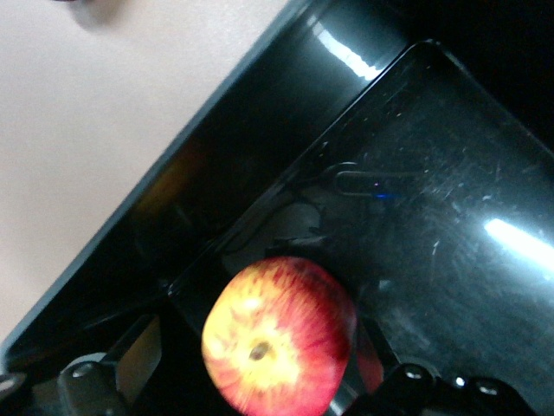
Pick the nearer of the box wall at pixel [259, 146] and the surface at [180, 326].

The box wall at pixel [259, 146].

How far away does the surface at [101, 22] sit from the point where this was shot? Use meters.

0.230 meters, roughly.

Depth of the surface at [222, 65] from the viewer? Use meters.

The depth is 0.205 meters.

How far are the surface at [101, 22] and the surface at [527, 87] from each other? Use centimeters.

Looks like 25.6 centimeters.

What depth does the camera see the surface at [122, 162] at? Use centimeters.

Roughly 23.4 centimeters.

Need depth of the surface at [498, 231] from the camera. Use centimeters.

About 16.5 centimeters.

